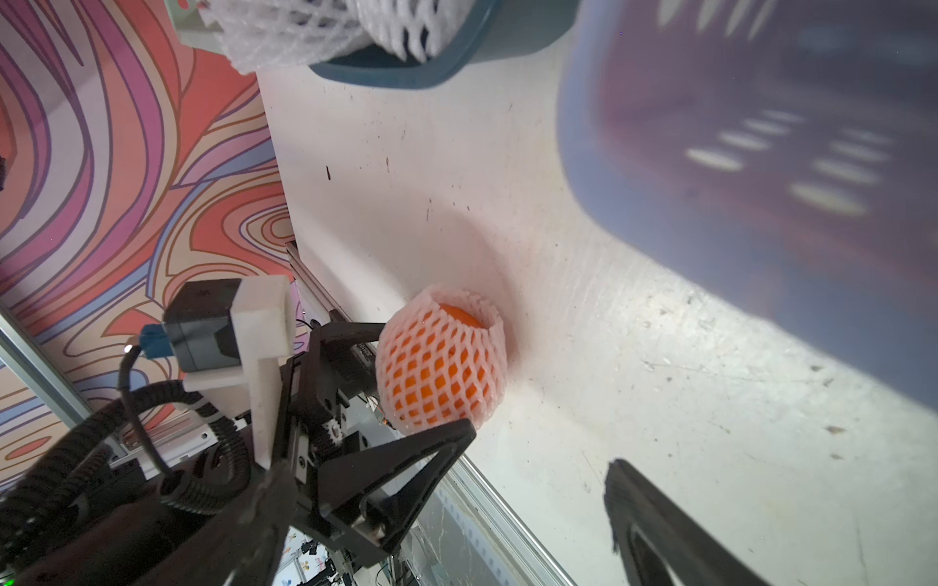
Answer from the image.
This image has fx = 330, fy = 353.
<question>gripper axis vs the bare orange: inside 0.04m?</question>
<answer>Yes.</answer>
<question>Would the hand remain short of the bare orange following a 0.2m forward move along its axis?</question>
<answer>No.</answer>
